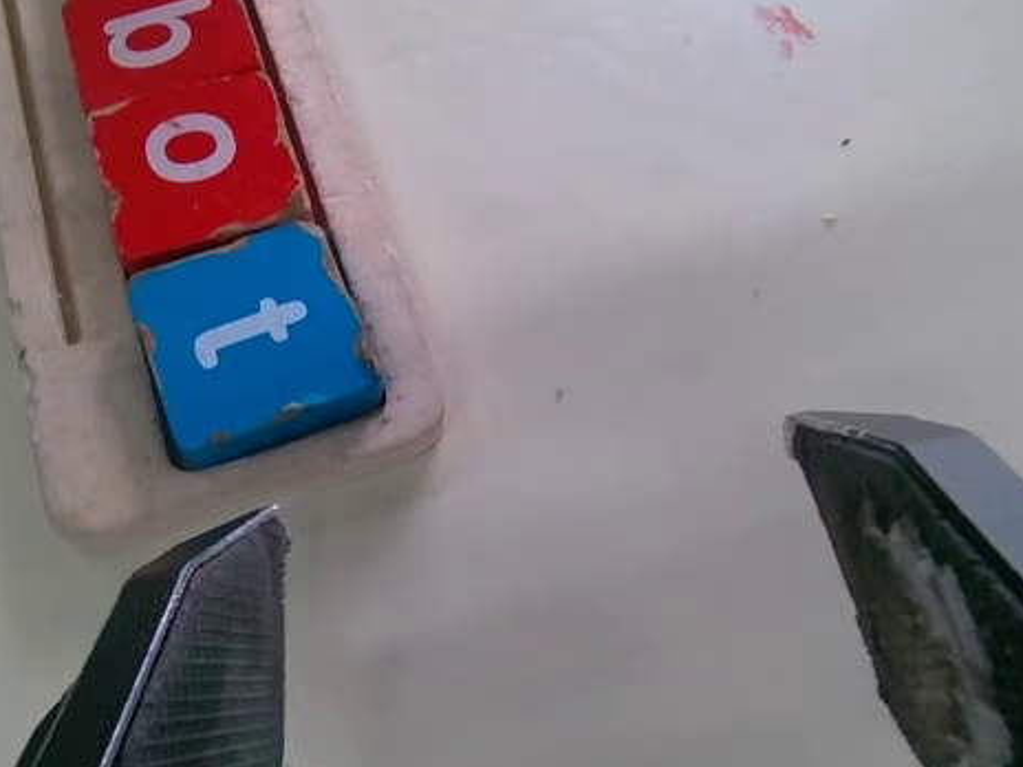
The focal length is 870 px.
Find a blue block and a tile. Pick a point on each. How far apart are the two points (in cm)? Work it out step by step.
Blue block: at (252, 329), depth: about 12.7 cm
Tile: at (157, 27), depth: about 14.4 cm
Offset across the image: about 5.7 cm
Depth offset = 14.4 - 12.7 = 1.7 cm
Distance = sqrt(offset across the image^2 + depth offset^2) = sqrt(5.7^2 + 1.7^2) = 5.9 cm
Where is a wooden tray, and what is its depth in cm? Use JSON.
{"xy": [113, 490], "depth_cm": 12.5}
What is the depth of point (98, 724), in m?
0.07
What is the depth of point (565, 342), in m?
0.14
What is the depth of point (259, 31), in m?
0.15
